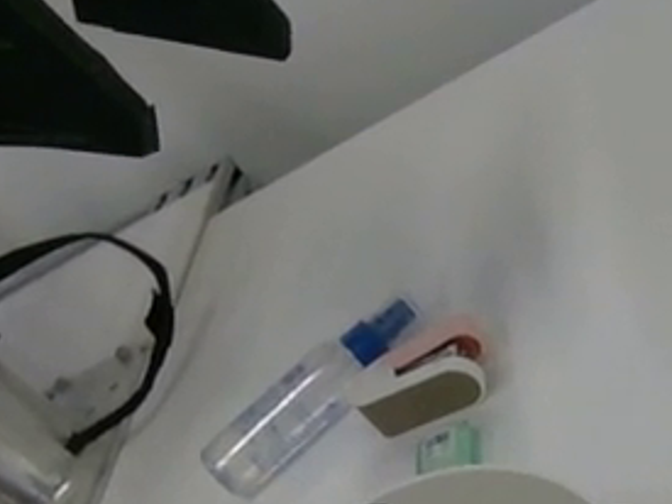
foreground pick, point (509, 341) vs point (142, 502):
Point (509, 341).
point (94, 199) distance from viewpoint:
95.8 centimeters.
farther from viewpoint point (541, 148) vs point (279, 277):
Point (279, 277).
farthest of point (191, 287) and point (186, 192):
Point (186, 192).
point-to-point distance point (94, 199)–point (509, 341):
59.9 centimeters.
